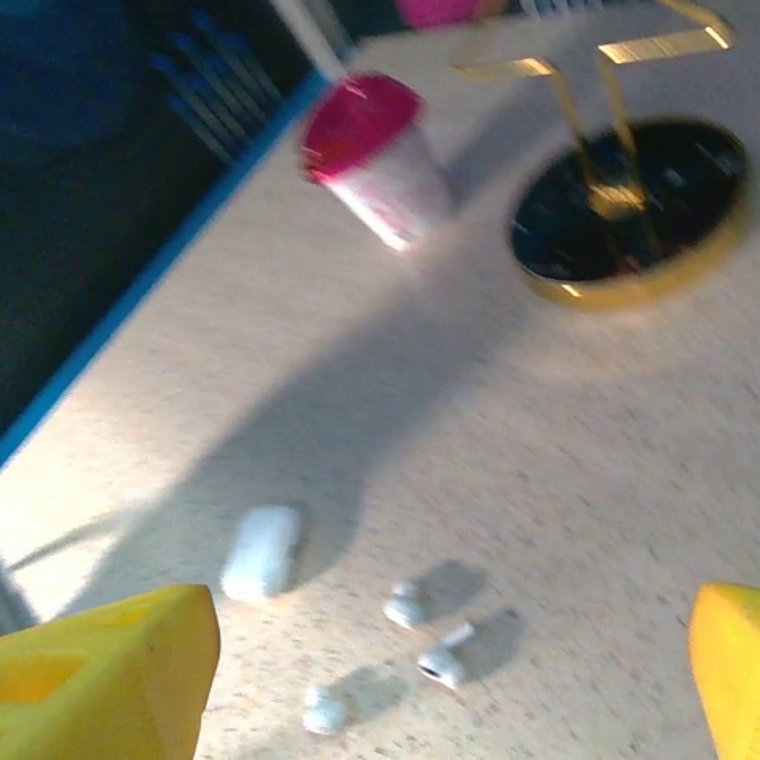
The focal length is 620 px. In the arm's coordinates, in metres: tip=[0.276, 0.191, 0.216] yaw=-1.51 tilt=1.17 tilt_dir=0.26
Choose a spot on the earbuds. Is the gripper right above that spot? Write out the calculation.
Earbuds: at (404, 604)
Where the gripper would land: below the picture
Offset right in the picture ≈ -0.122 m
Offset up in the picture ≈ 0.083 m
Picture right, in the arm's axes = (cos(yaw), sin(yaw)) = (cos(-1.51), sin(-1.51)) = (0.061, -0.998)
Picture up, in the arm's axes = (-sin(yaw), cos(yaw)) = (0.998, 0.061)
Move = offset right × picture right + offset up × picture up = -0.122 × (0.061, -0.998) + 0.083 × (0.998, 0.061) = (0.075, 0.127) m
New position = tip + move = (0.276, 0.191) + (0.075, 0.127) = (0.351, 0.318) m
Length of the move = √(0.075² + 0.127²) = 0.147 m
Lined up (within 0.02 m)? 0.147 ≥ 0.02, so no
